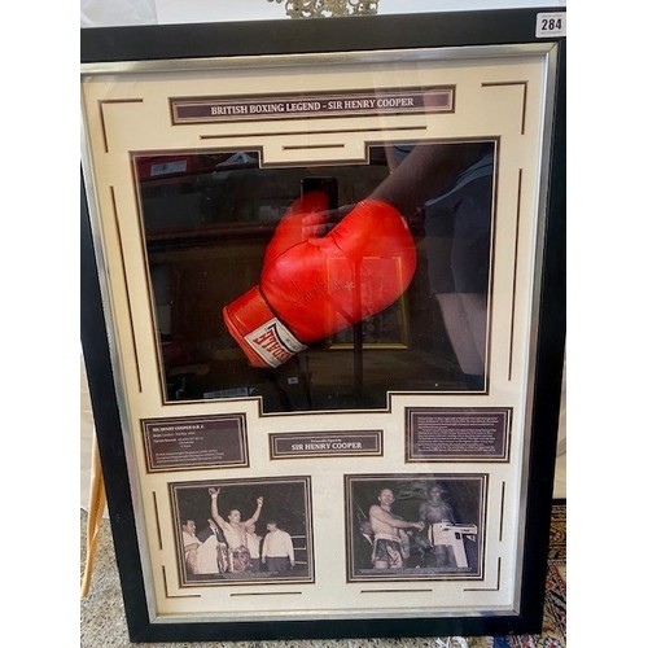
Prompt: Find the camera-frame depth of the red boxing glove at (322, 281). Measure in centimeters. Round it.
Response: The depth is 134 centimeters.

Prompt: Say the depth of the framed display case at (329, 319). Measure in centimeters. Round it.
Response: Roughly 135 centimeters.

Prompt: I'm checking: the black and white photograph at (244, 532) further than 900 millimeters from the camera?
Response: yes

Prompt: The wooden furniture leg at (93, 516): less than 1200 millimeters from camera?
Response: no

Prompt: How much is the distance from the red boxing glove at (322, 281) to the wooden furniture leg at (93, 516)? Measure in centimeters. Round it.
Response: About 54 centimeters, straight-line.

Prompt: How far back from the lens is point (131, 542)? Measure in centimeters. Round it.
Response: Somewhere near 143 centimeters.

